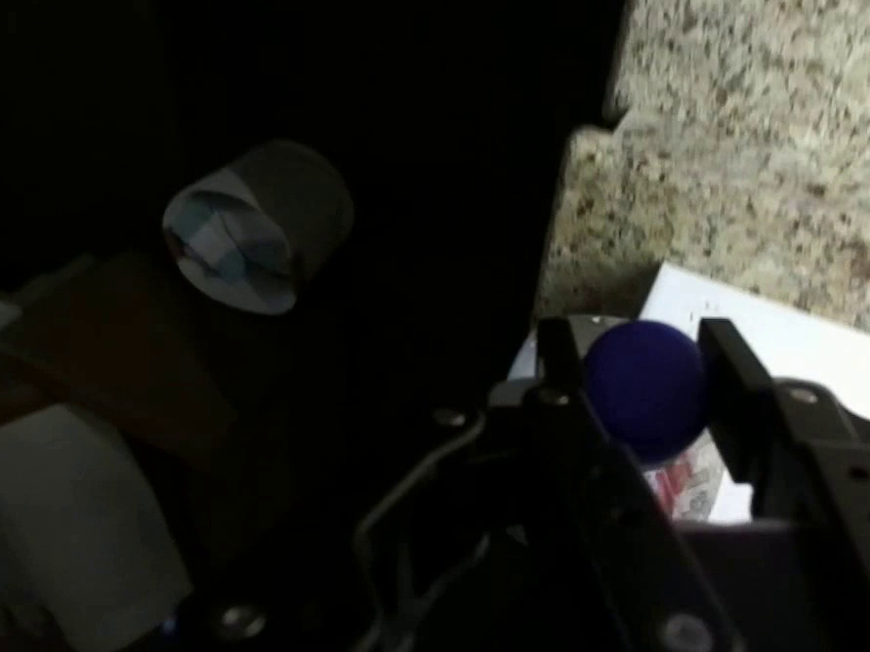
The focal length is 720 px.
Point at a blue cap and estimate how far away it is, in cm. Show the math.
Pixel: (644, 360)
Endpoints: (619, 325), (682, 451)
Size in the image = √((682 − 619)² + (451 − 325)²) = 141 px
Physical size ≈ 2.9 cm
Depth = focal length × physical size ÷ size in the image = 720 × 2.9 ÷ 141 = 14.8 cm
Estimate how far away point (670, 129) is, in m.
0.62
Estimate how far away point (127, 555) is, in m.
2.36
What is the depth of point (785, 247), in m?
0.54
